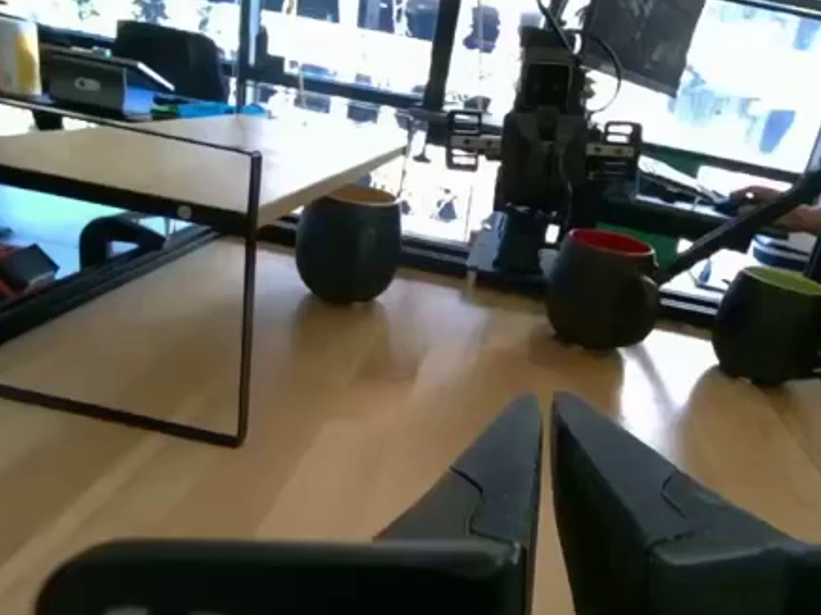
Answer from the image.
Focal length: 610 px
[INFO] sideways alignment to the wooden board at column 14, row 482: 26 cm to the left
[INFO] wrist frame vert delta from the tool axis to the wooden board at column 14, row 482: 14 cm down
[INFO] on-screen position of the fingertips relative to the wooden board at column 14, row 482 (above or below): above
